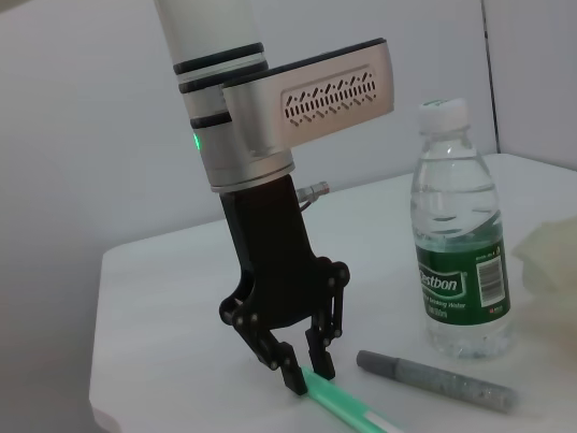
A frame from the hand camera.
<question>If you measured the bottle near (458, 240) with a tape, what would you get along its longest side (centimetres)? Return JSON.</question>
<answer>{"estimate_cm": 17.9}</answer>
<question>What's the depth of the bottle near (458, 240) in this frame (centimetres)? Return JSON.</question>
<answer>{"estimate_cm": 43.8}</answer>
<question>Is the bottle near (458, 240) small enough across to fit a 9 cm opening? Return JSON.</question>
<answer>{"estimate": true}</answer>
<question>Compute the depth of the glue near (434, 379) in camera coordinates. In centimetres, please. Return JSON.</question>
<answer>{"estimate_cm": 42.1}</answer>
